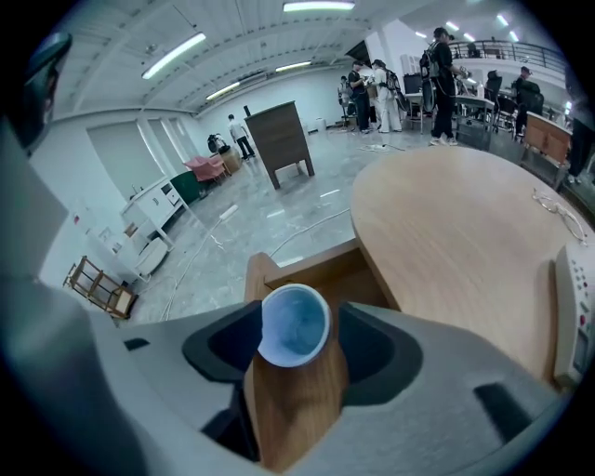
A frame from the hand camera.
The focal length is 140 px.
Q: Is point (235, 180) or is point (280, 257) the farther one from the camera? Answer in a sentence.
A: Given point (235, 180) and point (280, 257), the farther one from the lens is point (235, 180).
Q: In terms of depth, which comes first from the camera: point (204, 204) or point (230, 225)? Answer in a sentence.
A: Looking at point (204, 204) and point (230, 225), the camera sits closer to point (230, 225).
Q: Now find how far point (204, 204) is from point (230, 225). Answer in a sentence.
A: A string stretched from point (230, 225) to point (204, 204) would measure 145.6 centimetres.
Q: Compute the depth of point (306, 217) in camera coordinates. Answer in a sentence.
A: Point (306, 217) appears at a camera distance of 95.7 centimetres.
Q: Roughly how much farther back than point (245, 253) is point (183, 252)? Answer in a sentence.
A: Along the optical axis, point (183, 252) is offset behind point (245, 253) by 29.5 centimetres.
Q: How distant is point (245, 253) from point (306, 217)? Answer in a sentence.
A: The actual distance between point (306, 217) and point (245, 253) is close to 47.4 centimetres.
